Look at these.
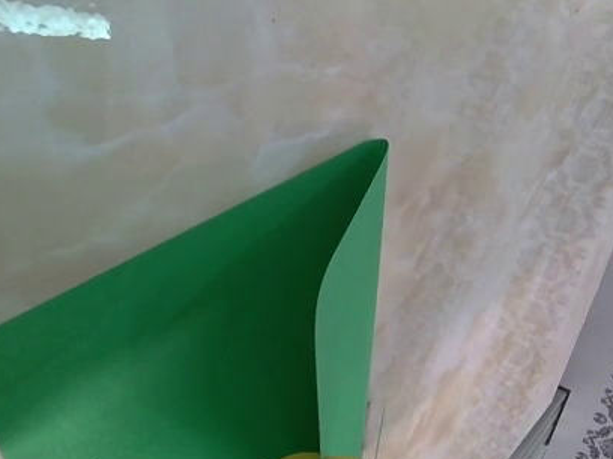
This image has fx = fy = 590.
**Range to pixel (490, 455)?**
41.9cm

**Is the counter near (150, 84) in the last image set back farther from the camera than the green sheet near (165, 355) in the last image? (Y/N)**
N

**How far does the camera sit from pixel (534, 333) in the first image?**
37.9cm

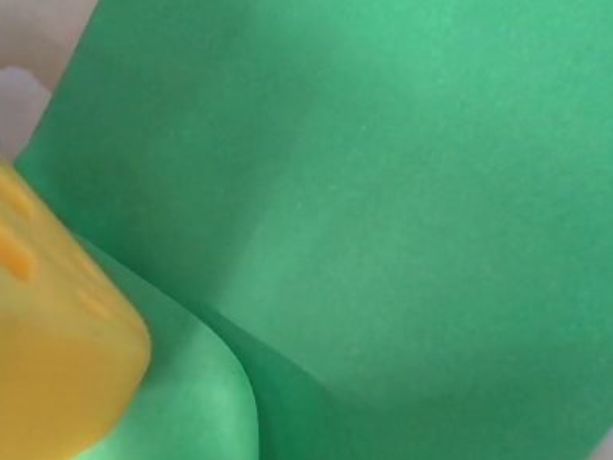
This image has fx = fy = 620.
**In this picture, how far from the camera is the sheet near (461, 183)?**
8.6cm

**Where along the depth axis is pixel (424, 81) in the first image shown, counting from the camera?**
14.7cm

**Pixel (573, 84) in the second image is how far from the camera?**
8.3cm

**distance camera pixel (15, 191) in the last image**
7.7cm

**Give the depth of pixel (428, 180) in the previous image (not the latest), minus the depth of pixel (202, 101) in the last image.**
7.5cm

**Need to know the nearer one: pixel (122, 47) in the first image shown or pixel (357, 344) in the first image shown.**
Pixel (122, 47) in the first image shown

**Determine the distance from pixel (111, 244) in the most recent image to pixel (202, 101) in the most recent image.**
2.7cm

